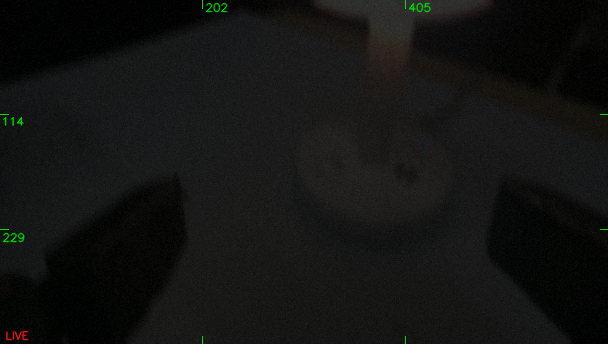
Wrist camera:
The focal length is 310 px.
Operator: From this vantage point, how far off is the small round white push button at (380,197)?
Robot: ~20.5 centimetres
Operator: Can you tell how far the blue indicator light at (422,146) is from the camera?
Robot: ~23.6 centimetres
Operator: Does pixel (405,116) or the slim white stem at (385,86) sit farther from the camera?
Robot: Pixel (405,116)
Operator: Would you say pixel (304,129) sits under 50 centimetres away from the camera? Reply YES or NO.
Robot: YES
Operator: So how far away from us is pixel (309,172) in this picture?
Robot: ~22.4 centimetres
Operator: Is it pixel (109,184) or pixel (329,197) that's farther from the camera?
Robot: Pixel (109,184)
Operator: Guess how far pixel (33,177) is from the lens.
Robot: ~26.9 centimetres
